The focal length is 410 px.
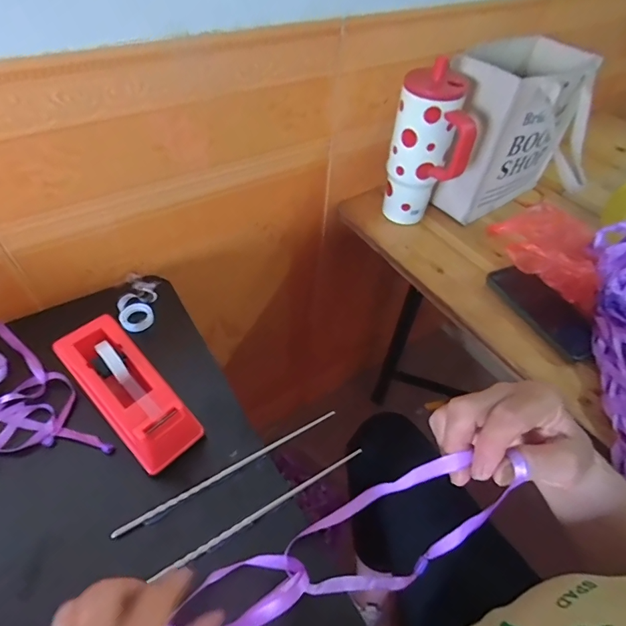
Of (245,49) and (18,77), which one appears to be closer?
(18,77)

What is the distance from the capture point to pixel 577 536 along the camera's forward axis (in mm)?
388

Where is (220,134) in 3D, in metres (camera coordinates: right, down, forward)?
(-0.123, -0.238, 0.540)

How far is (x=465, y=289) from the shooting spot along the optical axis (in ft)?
1.931

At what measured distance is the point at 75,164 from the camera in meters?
0.442

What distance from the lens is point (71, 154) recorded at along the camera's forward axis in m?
0.433

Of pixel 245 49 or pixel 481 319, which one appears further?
pixel 481 319

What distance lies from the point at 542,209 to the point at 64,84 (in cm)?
64.5

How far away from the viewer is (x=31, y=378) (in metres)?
0.430

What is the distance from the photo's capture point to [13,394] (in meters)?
0.419

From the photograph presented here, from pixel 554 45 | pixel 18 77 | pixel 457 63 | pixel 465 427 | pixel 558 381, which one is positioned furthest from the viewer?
pixel 554 45

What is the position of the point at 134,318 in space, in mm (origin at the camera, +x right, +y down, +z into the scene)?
(-220, 7, 502)

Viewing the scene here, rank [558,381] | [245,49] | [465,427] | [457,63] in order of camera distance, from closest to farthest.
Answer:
[465,427] → [245,49] → [558,381] → [457,63]

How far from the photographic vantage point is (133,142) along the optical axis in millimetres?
466

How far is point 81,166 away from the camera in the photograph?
446 millimetres

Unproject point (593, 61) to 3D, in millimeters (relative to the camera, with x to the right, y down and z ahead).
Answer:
(418, -376, 607)

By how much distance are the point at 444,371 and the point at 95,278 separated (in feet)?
2.853

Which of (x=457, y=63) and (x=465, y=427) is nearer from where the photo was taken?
(x=465, y=427)

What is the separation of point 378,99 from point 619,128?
0.853 metres

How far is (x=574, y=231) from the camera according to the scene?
1.980 ft

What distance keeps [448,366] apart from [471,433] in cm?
83.5

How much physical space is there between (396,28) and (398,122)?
0.267 m

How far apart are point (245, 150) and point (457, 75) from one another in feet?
1.011
